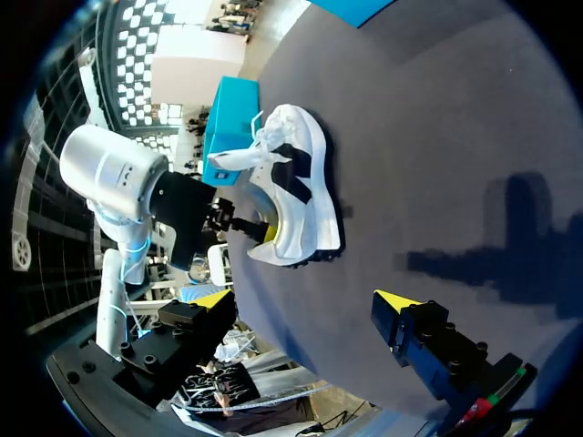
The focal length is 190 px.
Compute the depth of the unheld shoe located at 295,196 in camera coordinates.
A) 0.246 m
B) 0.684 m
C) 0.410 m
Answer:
A
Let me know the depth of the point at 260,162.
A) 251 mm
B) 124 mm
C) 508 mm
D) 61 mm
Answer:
A
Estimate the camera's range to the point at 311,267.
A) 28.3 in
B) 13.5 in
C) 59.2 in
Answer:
B
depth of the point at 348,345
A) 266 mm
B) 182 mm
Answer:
A
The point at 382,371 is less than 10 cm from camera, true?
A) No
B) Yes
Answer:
A
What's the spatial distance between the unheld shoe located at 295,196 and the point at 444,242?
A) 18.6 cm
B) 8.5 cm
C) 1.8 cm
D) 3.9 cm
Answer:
A
